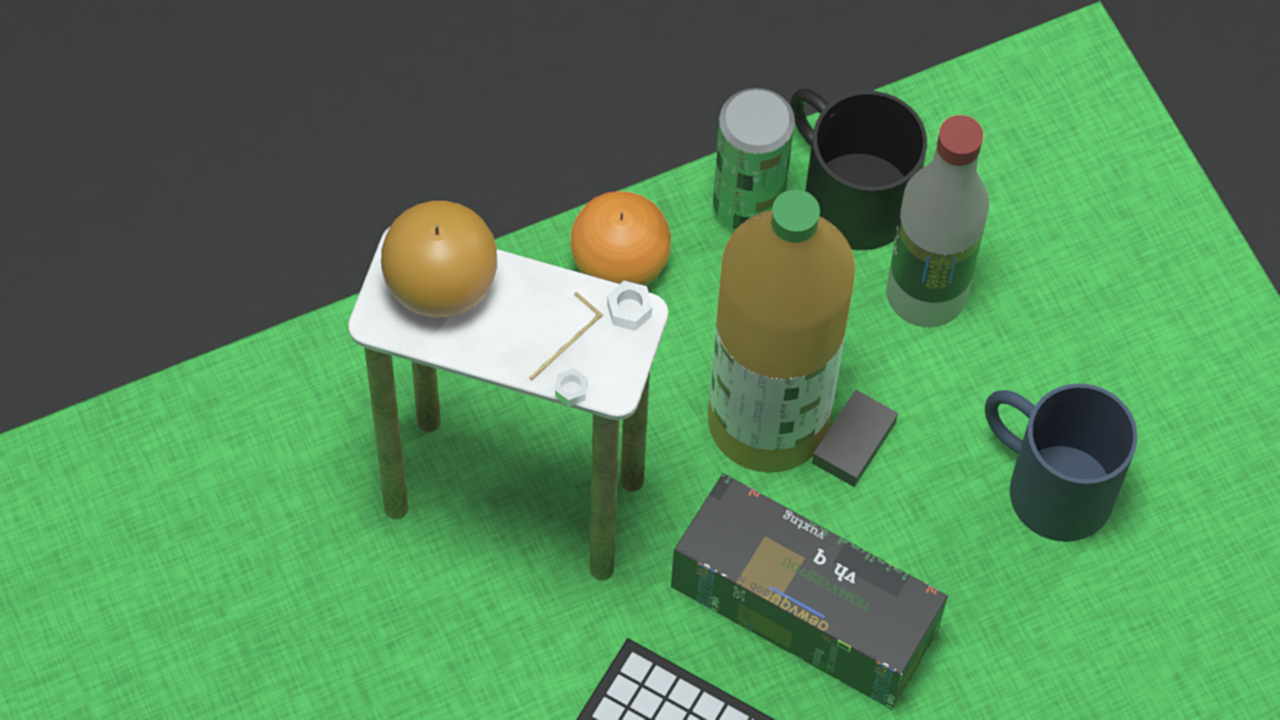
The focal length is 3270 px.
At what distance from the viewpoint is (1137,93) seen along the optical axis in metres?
2.480

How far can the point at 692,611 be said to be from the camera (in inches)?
90.09

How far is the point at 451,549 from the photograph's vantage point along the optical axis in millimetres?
2305

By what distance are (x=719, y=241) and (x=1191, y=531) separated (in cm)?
40.4

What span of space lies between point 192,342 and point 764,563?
3.205 ft

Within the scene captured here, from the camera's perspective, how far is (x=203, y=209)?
10.220ft

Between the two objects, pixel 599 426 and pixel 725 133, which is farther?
pixel 725 133

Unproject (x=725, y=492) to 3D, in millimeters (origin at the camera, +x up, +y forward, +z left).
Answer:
(-91, 2252, -59)

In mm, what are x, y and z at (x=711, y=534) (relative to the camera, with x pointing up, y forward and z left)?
(-119, 2238, -49)

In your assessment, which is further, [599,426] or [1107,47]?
[1107,47]

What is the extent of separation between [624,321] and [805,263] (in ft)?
0.417

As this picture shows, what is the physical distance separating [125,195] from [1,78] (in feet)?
0.595

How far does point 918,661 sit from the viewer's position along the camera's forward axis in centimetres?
226.1

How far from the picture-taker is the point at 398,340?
2064mm

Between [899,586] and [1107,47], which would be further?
[1107,47]

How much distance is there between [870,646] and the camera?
2205mm

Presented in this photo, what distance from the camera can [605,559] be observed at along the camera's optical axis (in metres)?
2.263
